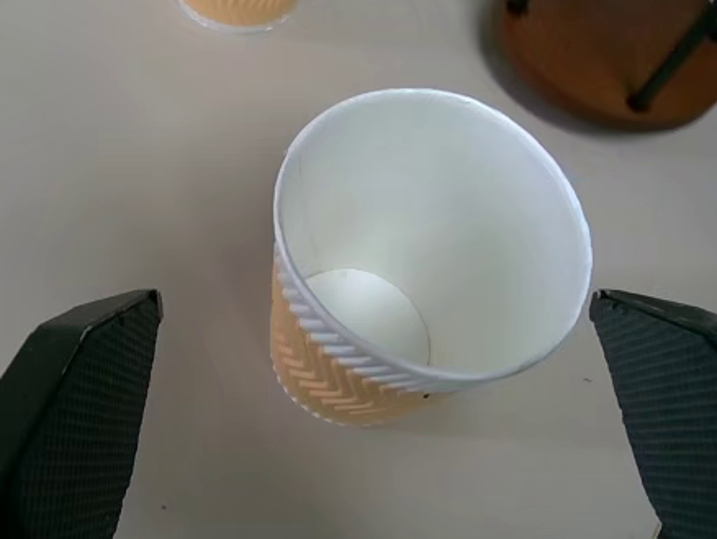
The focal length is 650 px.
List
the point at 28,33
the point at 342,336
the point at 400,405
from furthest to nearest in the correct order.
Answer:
the point at 28,33
the point at 400,405
the point at 342,336

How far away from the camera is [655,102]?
10.80 inches

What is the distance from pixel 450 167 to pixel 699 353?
0.10 metres

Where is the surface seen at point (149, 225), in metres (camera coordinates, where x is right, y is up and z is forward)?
(-0.073, 0.016, 0.221)

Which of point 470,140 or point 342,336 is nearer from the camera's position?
point 342,336

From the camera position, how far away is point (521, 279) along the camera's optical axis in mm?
166

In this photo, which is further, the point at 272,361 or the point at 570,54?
the point at 570,54

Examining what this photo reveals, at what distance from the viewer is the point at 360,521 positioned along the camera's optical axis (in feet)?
0.64

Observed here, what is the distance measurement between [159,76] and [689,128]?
23.5 cm

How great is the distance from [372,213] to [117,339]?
11.4 centimetres

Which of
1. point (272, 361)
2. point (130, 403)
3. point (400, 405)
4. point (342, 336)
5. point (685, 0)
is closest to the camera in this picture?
point (130, 403)

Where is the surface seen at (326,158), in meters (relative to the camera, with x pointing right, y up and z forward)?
(-0.008, 0.027, 0.155)

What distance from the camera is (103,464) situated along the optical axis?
0.08 meters

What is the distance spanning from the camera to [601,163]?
0.919ft

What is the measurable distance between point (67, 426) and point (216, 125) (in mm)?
195

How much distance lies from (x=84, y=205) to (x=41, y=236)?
0.71 inches

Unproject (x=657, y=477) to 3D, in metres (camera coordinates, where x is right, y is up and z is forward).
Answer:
(0.040, -0.028, 0.089)

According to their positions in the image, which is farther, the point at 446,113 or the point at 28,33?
the point at 28,33

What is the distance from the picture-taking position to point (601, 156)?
28.1cm

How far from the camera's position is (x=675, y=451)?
85 mm

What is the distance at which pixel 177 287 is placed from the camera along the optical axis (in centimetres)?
21.4

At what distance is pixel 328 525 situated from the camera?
191mm

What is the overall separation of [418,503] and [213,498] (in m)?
0.06
